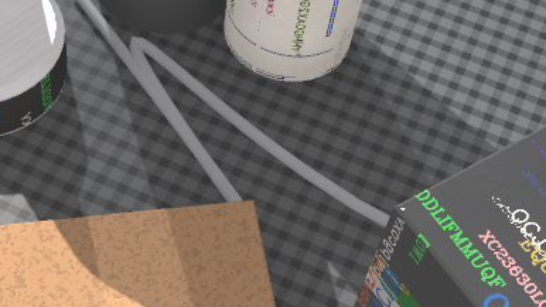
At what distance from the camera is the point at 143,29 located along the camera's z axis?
56.2 centimetres

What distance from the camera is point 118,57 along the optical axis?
55.2cm

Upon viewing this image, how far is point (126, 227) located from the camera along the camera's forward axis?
470mm

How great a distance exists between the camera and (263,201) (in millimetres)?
513

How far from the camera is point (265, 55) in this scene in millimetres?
538
